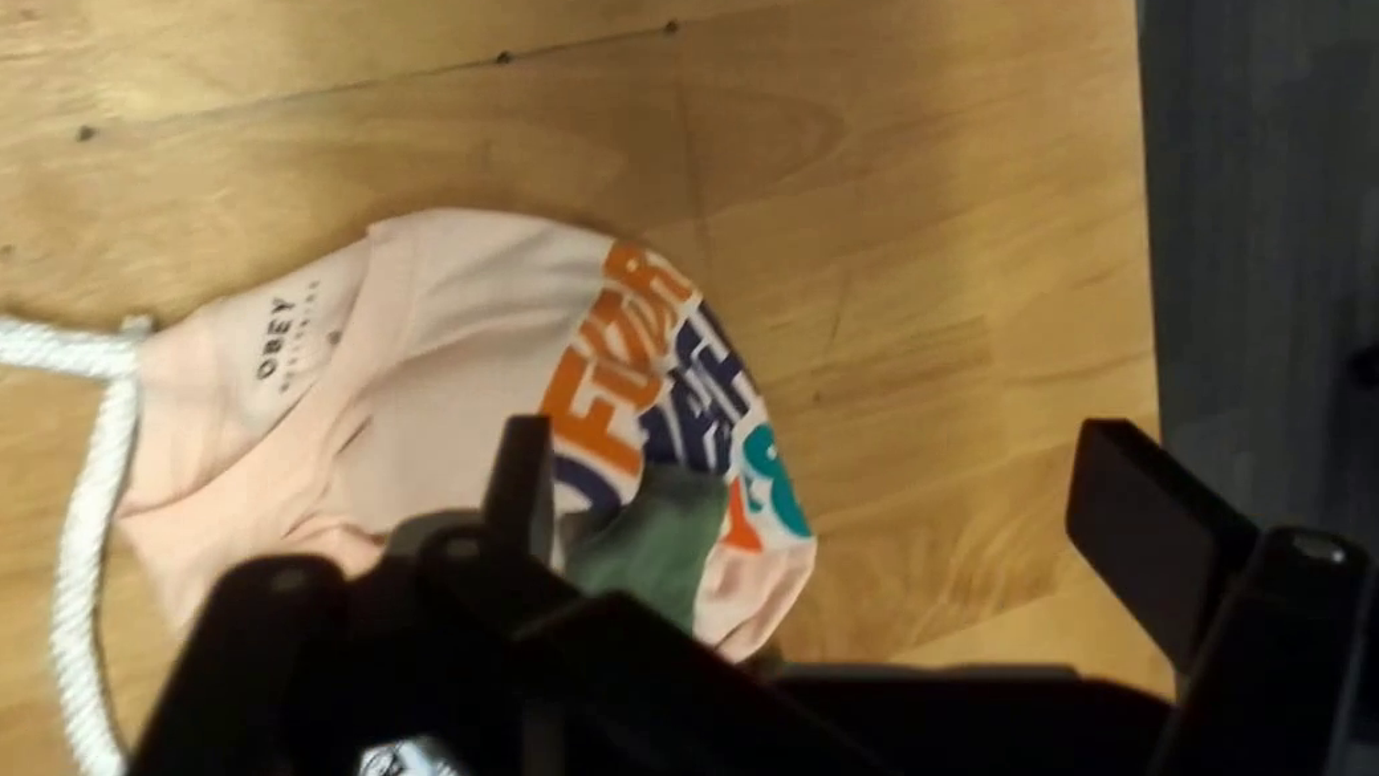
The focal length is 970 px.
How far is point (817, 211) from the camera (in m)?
0.416
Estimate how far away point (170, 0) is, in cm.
32.7
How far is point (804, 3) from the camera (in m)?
0.395
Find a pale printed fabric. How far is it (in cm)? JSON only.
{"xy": [337, 386], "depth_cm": 35.0}
